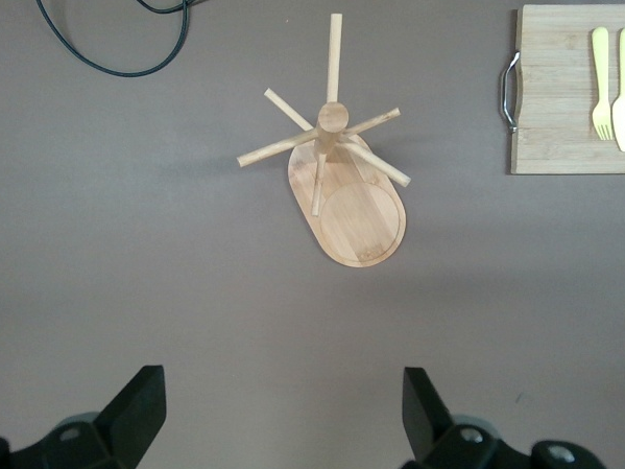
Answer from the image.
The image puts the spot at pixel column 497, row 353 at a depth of 0.645 m.
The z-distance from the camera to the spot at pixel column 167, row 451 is 0.649 m.
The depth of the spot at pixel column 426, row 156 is 0.613 m.
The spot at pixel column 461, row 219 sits 0.623 m from the camera.
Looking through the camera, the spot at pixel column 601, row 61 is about 0.583 m away.
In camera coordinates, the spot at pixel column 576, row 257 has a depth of 0.633 m.
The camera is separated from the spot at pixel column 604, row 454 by 0.666 m.
